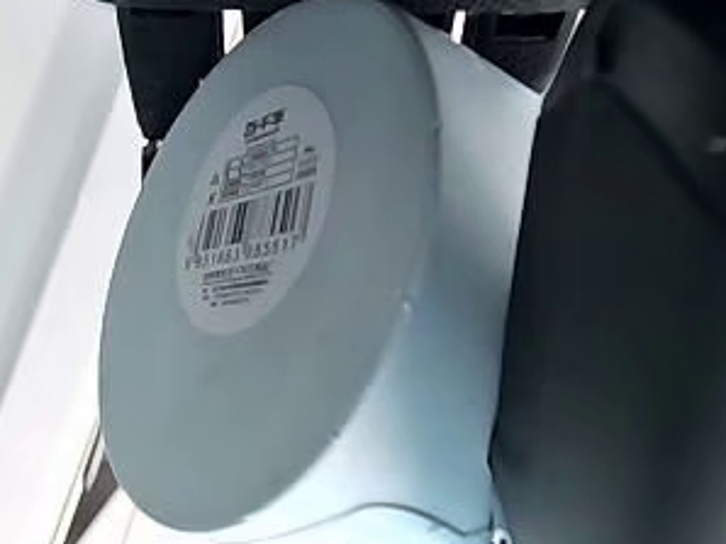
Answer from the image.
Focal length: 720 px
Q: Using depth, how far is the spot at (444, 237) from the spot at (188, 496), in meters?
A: 0.038 m
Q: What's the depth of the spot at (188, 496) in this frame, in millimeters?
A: 77 mm
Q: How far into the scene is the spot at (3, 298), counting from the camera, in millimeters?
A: 431 mm
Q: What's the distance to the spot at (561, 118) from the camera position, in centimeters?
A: 5.7 cm
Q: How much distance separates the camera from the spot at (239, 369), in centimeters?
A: 7.8 cm
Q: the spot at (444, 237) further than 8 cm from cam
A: nope
